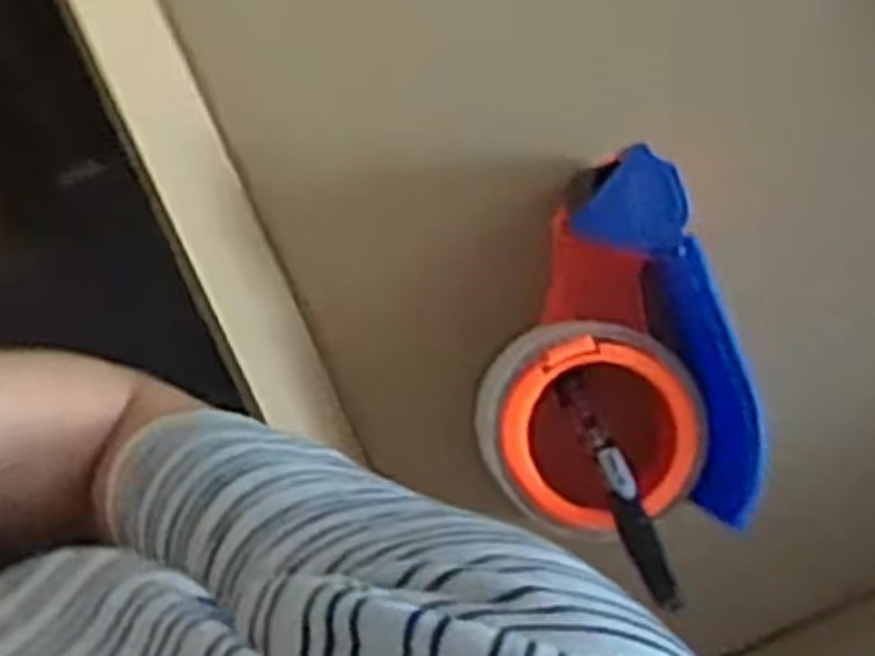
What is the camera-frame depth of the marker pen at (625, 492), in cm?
47.9
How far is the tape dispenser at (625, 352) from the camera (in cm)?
50.7
